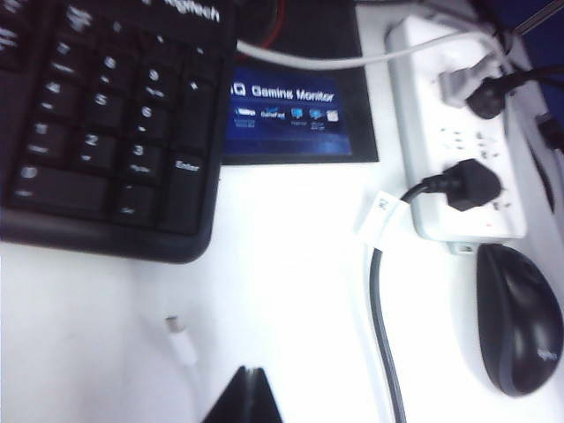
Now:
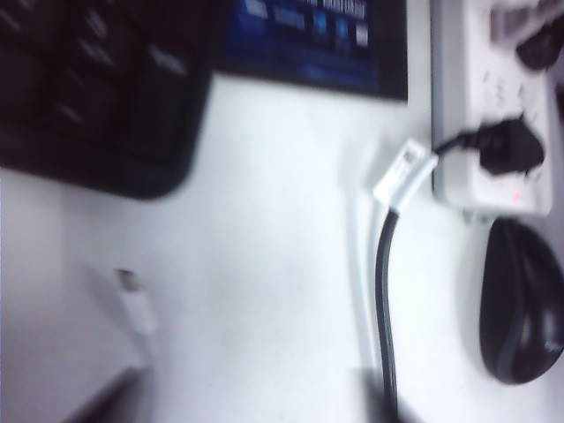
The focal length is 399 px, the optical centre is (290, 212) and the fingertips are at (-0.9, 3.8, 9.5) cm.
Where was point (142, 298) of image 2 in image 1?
[185, 337]
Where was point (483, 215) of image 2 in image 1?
[465, 244]
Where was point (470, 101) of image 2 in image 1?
[429, 153]
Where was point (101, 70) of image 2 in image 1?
[142, 177]
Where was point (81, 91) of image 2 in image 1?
[132, 194]
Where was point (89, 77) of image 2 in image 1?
[136, 184]
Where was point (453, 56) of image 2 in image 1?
[412, 119]
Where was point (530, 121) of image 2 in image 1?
[488, 160]
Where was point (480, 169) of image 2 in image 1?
[449, 207]
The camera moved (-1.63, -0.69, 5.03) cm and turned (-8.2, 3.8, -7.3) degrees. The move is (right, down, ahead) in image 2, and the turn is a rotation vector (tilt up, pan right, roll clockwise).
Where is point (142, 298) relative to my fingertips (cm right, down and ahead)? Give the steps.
Match in image 1: (185, 337)
Lens distortion: small
Corrected for the turn = (185, 337) rotated by (8.2, -3.8, 7.3) degrees = (149, 263)
Disparity in y = 263 - 298 = -35 px
Pixels from centre = 263 - 212 = 51 px
Depth = (focal length · move down - pixels from centre · move ahead) / disparity = (399 · (-0.69) - 51 · 5.03) / (-35) = (-275.31 - 256.53) / (-35) = -531.84 / (-35) = 15.2 cm
Right of the camera = (x - centre x) · depth / focal length = (142 - 290) · 15.2 / 399 = -5.6 cm
Down from the camera = (y - centre y) · depth / focal length = (298 - 212) · 15.2 / 399 = 3.3 cm
From the fingertips = (right, down, depth) - fingertips = (-5.6, 3.3, 15.2) - (-0.9, 3.8, 9.5) = (-4.7, -0.5, 5.7) cm
If I closed now, would that point be between the fingertips? no
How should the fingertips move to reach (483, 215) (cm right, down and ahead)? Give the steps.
Match in image 1: (465, 244)
Lens distortion: small
Corrected for the turn = (465, 244) rotated by (8.2, -3.8, 7.3) degrees = (432, 207)
Disparity in x = 432 - 483 = -51 px
Pixels from centre = 432 - 290 = 142 px
Depth = (focal length · move right - pixels from centre · move ahead) / disparity = (399 · (-1.63) - 142 · 5.03) / (-51) = (-650.37 - 714.26) / (-51) = -1364.63 / (-51) = 26.8 cm
Right of the camera = (x - centre x) · depth / focal length = (483 - 290) · 26.8 / 399 = 13.0 cm
Down from the camera = (y - centre y) · depth / focal length = (215 - 212) · 26.8 / 399 = 0.2 cm
From the fingertips = (right, down, depth) - fingertips = (13.0, 0.2, 26.8) - (-0.9, 3.8, 9.5) = (13.9, -3.6, 17.3) cm
If I closed now, would that point be between the fingertips? no
